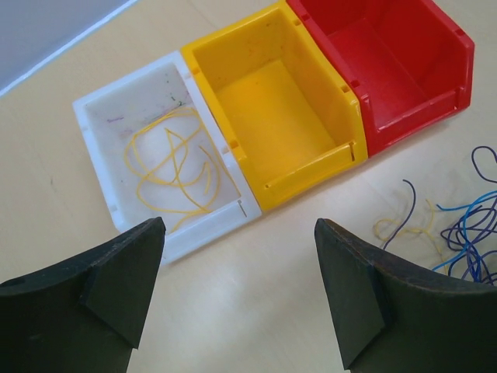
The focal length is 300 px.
1. Q: how far are the fingertips from the white bin at column 93, row 116? Report lengths in cm. A rough figure will do.
24cm.
2. Q: how far are the fingertips from the red bin at column 458, row 61? Report lengths in cm. A rough figure will do.
29cm.
3. Q: how far are the fingertips from the yellow bin at column 345, row 116? Report lengths in cm. A rough figure will do.
19cm.
